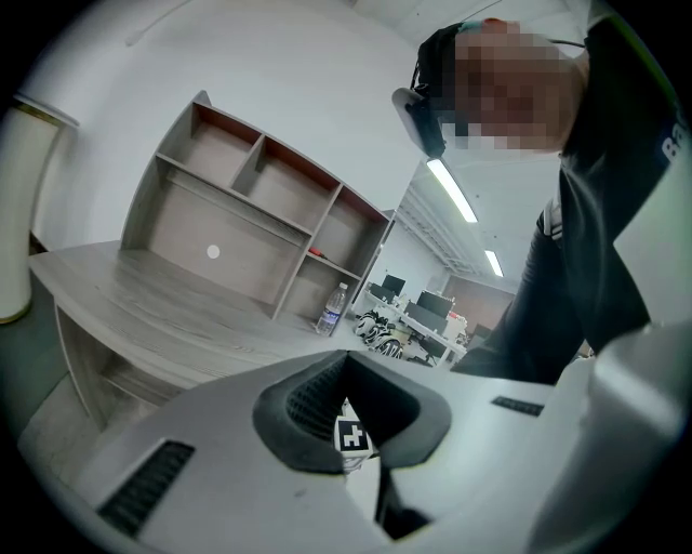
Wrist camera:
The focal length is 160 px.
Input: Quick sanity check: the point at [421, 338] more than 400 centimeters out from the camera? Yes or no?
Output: No.
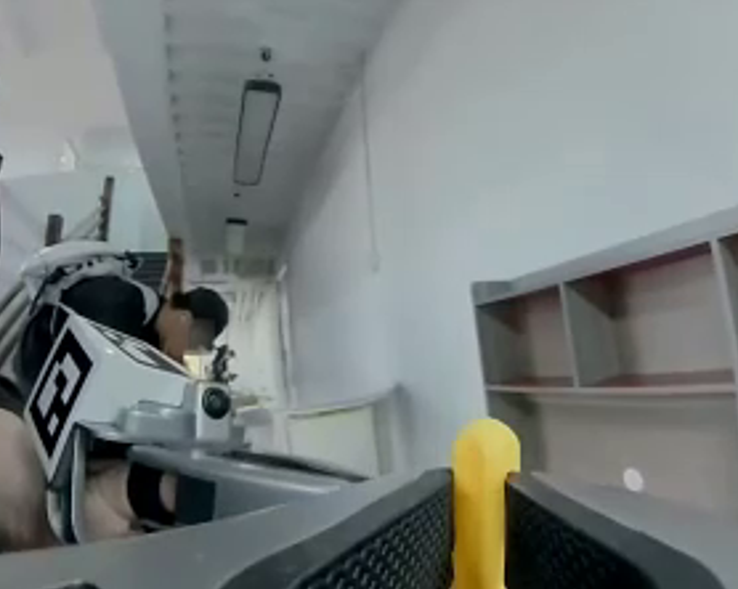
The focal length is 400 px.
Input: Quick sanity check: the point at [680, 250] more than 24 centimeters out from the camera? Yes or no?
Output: Yes.
